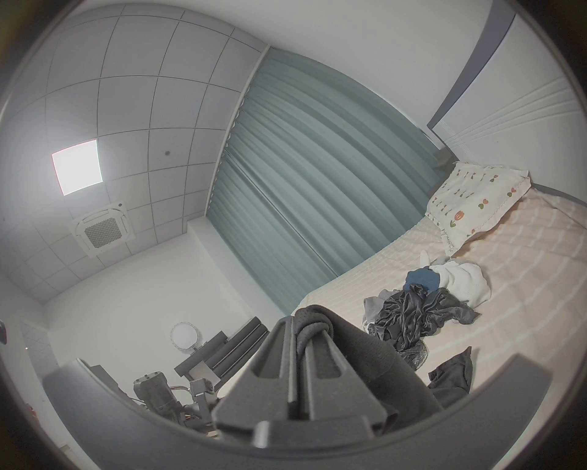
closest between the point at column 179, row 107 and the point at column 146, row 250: the point at column 179, row 107
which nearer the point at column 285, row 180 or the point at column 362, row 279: the point at column 362, row 279
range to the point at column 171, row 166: 6 ft
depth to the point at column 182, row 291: 8 ft
